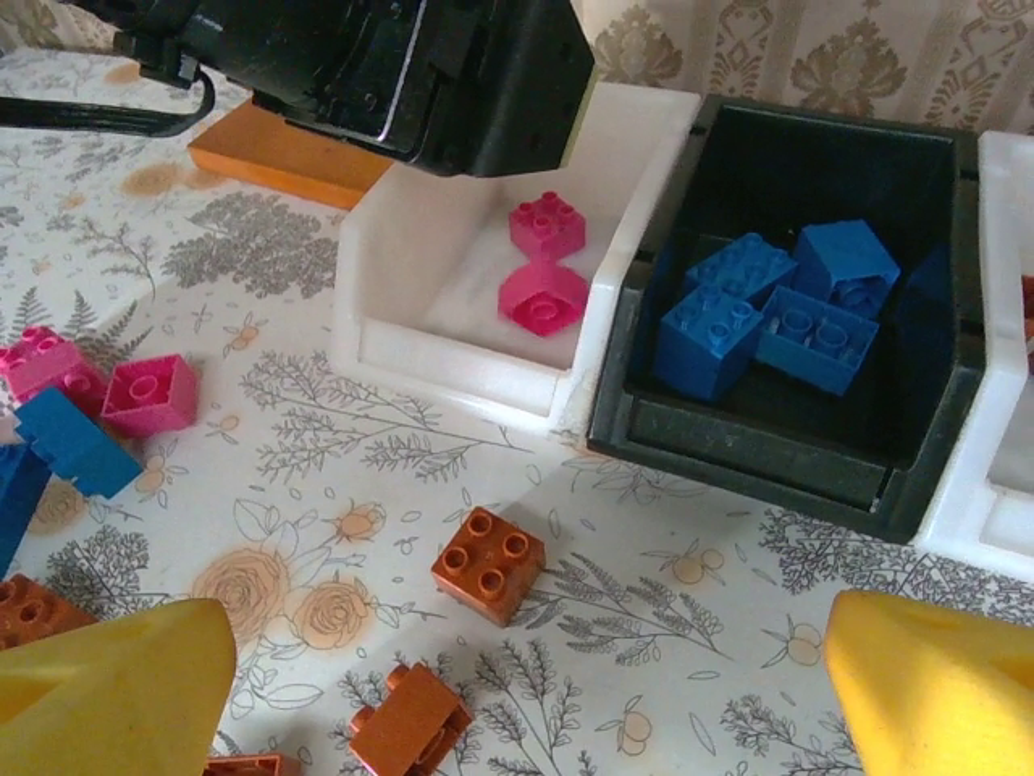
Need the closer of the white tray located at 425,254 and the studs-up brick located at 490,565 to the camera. The studs-up brick.
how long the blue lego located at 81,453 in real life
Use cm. 5.6 centimeters.
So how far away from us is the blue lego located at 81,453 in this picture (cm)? 26.2 centimeters.
